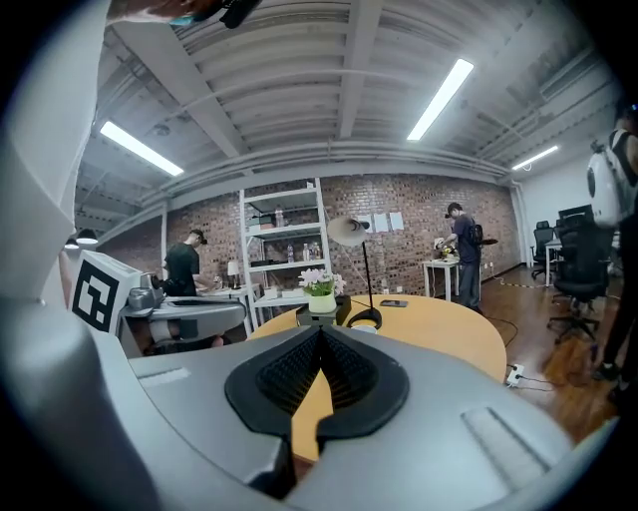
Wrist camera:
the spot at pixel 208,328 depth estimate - 0.119 m
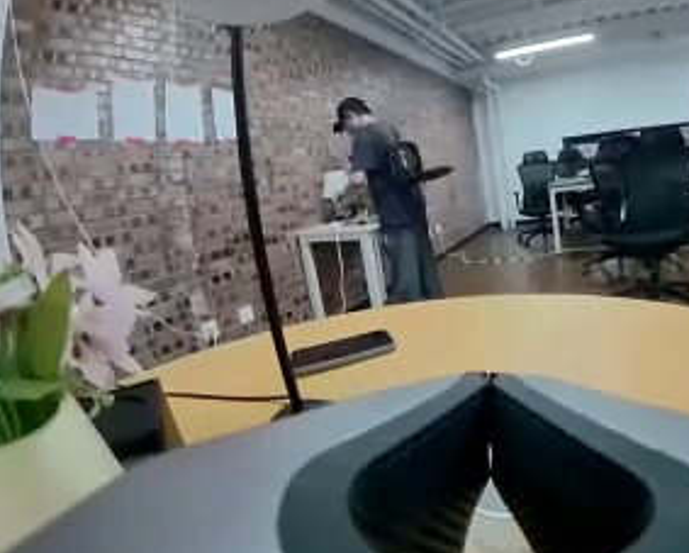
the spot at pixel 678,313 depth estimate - 0.370 m
